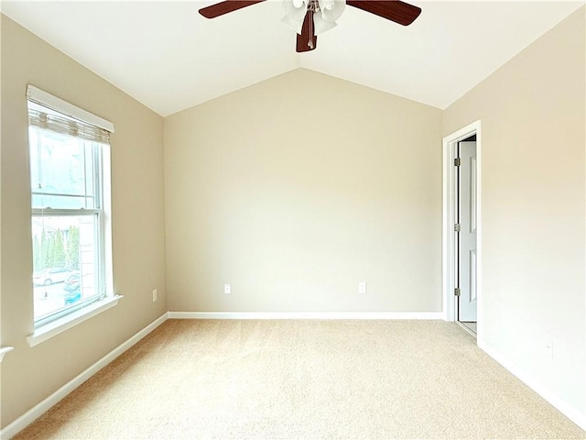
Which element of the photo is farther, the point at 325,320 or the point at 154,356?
the point at 325,320

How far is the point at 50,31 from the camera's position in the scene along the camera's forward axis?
6.70 ft

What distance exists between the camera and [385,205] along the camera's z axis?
3.74 meters

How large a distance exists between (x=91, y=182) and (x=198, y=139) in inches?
56.2

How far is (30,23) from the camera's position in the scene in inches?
76.3

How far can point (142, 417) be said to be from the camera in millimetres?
1998

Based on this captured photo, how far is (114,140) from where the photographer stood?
2.84 meters

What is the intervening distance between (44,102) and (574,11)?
10.4ft

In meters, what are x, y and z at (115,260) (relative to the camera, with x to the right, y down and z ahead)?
(-1.54, 0.35, 2.86)

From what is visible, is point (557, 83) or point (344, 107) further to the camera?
point (344, 107)

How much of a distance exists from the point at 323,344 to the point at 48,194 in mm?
2492

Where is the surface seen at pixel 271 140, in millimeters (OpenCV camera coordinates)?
(-247, -908, 3777)

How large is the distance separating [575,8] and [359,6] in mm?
1332

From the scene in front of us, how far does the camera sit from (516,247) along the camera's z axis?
2.43 metres

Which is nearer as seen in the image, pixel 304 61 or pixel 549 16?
pixel 549 16

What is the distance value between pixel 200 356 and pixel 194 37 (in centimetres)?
262

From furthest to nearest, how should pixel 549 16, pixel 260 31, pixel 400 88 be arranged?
pixel 400 88
pixel 260 31
pixel 549 16

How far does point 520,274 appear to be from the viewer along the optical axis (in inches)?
94.1

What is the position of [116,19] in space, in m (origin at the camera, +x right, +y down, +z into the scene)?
(-1.15, -1.30, 2.15)

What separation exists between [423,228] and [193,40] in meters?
2.96

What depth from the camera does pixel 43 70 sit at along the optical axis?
81.6 inches

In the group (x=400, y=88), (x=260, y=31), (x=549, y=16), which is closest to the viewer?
(x=549, y=16)

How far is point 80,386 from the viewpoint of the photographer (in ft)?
7.69
